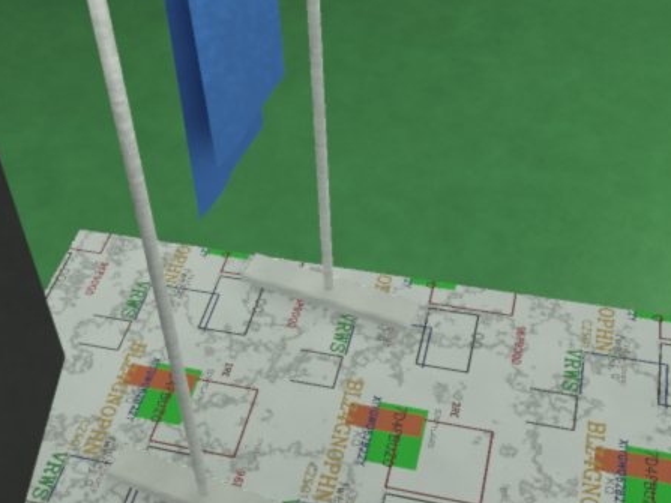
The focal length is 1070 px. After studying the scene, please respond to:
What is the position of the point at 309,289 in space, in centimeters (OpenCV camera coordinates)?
(-2.3, 3.3, 94.3)

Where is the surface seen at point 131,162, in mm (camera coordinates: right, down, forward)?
(-109, -47, 565)

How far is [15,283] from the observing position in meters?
0.674

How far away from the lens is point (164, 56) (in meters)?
2.853

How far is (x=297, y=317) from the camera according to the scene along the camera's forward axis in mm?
936

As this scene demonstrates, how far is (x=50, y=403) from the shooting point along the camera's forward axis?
744 millimetres

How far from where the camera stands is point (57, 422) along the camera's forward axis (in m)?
0.862

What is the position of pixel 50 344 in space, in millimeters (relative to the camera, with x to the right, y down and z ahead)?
(-201, 66, 744)

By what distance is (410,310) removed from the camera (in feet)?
3.025

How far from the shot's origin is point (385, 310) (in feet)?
3.027

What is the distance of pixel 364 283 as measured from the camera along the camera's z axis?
3.158ft

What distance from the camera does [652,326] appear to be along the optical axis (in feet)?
3.008
